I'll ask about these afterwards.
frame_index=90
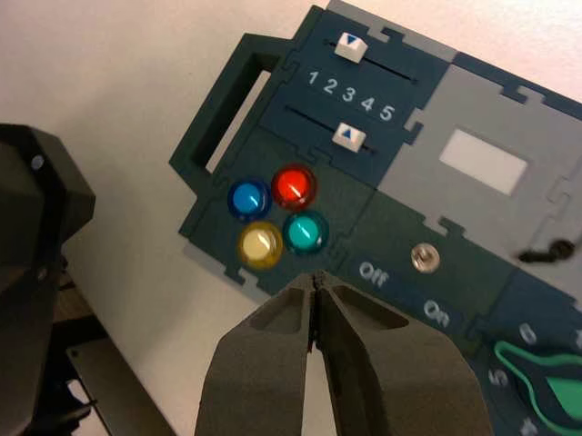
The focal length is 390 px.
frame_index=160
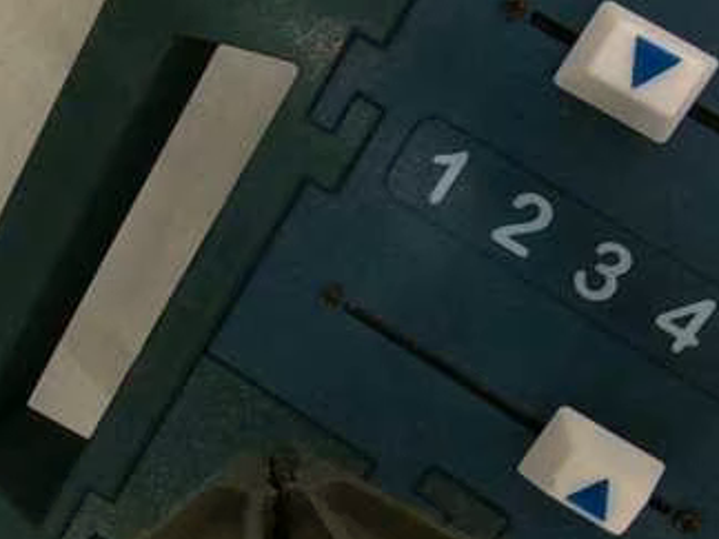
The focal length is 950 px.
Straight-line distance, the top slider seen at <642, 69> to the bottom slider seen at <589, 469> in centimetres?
Roughly 6.1 centimetres.
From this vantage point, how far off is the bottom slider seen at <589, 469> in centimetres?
About 15.4 centimetres from the camera.
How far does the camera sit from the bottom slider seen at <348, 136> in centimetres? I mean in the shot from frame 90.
Roughly 25.4 centimetres from the viewpoint.
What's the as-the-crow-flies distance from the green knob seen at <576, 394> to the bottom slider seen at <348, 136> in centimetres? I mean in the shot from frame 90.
19.3 centimetres or so.
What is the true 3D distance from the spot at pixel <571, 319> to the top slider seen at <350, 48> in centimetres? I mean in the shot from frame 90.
About 21.8 centimetres.
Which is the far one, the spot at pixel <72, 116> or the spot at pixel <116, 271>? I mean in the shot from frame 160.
The spot at pixel <116, 271> is more distant.
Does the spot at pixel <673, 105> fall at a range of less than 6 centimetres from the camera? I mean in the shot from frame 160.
no
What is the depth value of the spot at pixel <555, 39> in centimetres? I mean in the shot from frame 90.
It's roughly 33.1 centimetres from the lens.
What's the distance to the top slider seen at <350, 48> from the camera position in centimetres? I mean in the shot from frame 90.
Estimated at 26.1 centimetres.
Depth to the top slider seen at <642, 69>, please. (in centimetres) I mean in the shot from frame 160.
It's roughly 14.2 centimetres from the lens.
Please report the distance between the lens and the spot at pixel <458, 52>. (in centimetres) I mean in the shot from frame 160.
Roughly 15.9 centimetres from the viewpoint.
